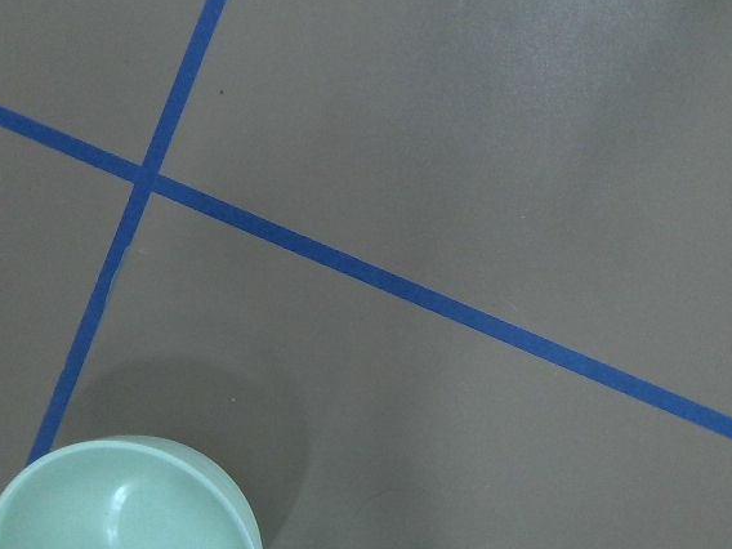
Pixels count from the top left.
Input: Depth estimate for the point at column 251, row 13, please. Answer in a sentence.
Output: The point at column 251, row 13 appears at a camera distance of 0.304 metres.
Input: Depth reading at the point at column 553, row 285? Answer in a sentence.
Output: From the lens, the point at column 553, row 285 is about 0.299 metres away.
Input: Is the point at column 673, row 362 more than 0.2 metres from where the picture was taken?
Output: yep
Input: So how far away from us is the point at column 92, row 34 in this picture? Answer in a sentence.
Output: The point at column 92, row 34 has a depth from the camera of 0.312 metres.
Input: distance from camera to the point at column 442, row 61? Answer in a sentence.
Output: The scene depth at the point at column 442, row 61 is 0.297 metres.
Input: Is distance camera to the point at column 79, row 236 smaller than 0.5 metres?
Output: yep
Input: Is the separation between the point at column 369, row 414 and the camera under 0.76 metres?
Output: yep
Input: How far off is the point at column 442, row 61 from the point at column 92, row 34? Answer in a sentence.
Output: The point at column 92, row 34 and the point at column 442, row 61 are 0.183 metres apart.
